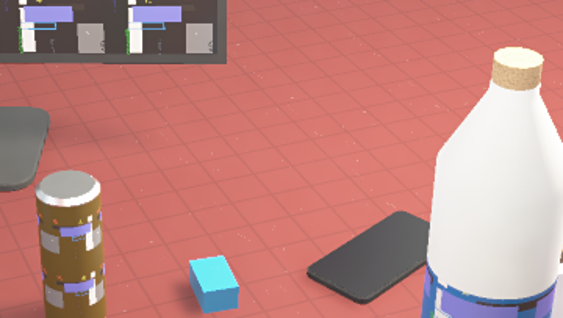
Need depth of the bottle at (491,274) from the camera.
I'd say 847 millimetres.
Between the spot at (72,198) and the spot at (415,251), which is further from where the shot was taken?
The spot at (415,251) is further.
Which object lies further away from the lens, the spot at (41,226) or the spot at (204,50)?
I think the spot at (204,50).
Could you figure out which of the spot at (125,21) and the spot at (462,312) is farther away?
That would be the spot at (125,21).
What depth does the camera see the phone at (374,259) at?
I'd say 1151 millimetres.
